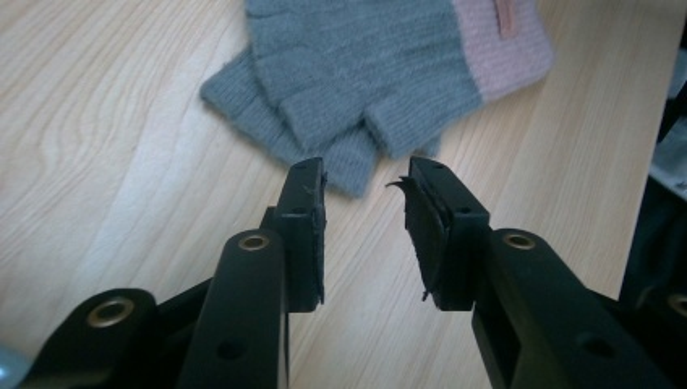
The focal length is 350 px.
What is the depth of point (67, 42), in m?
0.167
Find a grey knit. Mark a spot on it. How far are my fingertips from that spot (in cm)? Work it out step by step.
Where the fingertips would meet: pixel (374, 200), depth ≈ 11.2 cm
Grey knit: pixel (365, 67), depth ≈ 18.3 cm
Forward = object depth − fingertip depth = 18.3 − 11.2 = 7.1 cm
Right of the fingertips ≈ 0.1 cm
Down from the fingertips ≈ -6.8 cm
Straight-line distance = √(forward² + right² + down²) = √(7.1² + 0.1² + (-6.8)²) = 9.8 cm
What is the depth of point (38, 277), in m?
0.140
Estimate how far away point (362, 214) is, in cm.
17.2
